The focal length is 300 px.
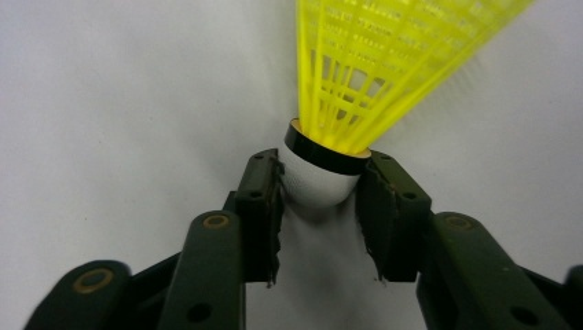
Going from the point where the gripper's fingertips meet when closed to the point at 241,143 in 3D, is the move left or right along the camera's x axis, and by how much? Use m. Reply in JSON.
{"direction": "left", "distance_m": 0.029}

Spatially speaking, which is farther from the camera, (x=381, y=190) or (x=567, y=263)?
(x=567, y=263)

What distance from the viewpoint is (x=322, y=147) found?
0.076 m

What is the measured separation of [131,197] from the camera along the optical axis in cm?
12.1

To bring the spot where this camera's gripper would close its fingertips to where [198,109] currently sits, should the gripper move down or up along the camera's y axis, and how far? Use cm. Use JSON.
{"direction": "up", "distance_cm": 2.9}

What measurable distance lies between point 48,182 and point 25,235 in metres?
0.027

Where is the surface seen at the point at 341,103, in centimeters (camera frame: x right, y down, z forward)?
(1.2, -1.5, 7.4)

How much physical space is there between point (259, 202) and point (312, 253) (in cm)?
5.5

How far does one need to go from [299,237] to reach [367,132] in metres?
0.055

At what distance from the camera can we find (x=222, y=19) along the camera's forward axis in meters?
0.111

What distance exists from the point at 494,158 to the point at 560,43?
4.4 cm

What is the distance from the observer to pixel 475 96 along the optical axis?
0.343ft

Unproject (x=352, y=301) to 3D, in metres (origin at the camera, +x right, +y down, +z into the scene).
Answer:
(0.024, 0.053, 0.116)

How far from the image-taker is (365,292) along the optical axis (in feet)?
0.378

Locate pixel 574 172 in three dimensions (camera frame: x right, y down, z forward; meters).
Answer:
(0.099, 0.003, 0.104)

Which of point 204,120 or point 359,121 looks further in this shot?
point 204,120

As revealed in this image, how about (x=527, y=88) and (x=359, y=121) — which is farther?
(x=527, y=88)

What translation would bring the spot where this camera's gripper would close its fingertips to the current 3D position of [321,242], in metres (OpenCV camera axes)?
(0.002, 0.022, 0.001)

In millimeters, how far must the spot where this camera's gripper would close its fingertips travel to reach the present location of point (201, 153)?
46

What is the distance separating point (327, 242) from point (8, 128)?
0.139 metres

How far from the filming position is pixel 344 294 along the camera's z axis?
0.116 meters

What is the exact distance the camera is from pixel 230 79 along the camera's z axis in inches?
4.43

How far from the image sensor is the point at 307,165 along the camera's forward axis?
0.078m

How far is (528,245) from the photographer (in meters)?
0.108
